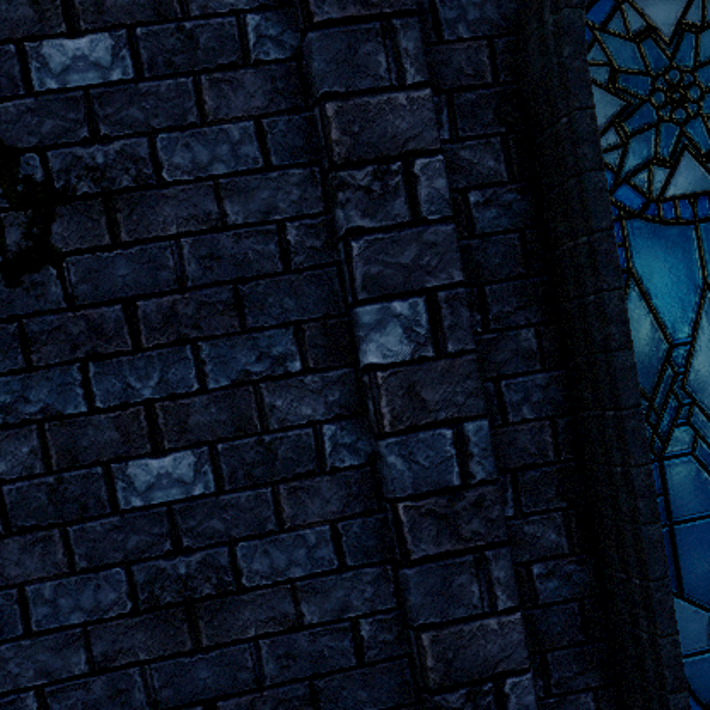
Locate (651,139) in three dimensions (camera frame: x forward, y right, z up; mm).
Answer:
(2674, 1358, 971)

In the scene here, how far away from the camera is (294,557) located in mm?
1959

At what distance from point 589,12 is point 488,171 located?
3.76 feet

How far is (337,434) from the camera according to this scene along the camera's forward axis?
201 cm

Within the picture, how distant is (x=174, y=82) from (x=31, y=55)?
49 centimetres

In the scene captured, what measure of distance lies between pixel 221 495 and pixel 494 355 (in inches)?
45.2

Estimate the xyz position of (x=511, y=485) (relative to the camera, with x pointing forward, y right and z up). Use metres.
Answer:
(2.07, 0.60, -0.51)

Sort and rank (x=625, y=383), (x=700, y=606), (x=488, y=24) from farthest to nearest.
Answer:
(x=700, y=606), (x=488, y=24), (x=625, y=383)

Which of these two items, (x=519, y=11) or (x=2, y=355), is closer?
(x=2, y=355)

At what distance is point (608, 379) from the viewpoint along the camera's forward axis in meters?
1.89

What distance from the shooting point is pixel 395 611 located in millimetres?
1982

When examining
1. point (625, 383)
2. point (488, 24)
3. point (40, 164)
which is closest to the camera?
point (625, 383)

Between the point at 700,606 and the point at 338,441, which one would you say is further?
the point at 700,606

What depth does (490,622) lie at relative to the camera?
76.8 inches

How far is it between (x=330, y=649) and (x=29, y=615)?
1095mm

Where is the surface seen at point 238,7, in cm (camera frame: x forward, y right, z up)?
(210, -42, 123)

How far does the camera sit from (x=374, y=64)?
6.78 feet

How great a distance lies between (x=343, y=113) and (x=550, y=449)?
1453 mm

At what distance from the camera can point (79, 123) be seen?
200 centimetres

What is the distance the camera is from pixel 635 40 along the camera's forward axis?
106 inches

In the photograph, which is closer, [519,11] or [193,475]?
[193,475]

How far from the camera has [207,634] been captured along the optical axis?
1903 mm

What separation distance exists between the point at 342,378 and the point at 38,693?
5.21 feet
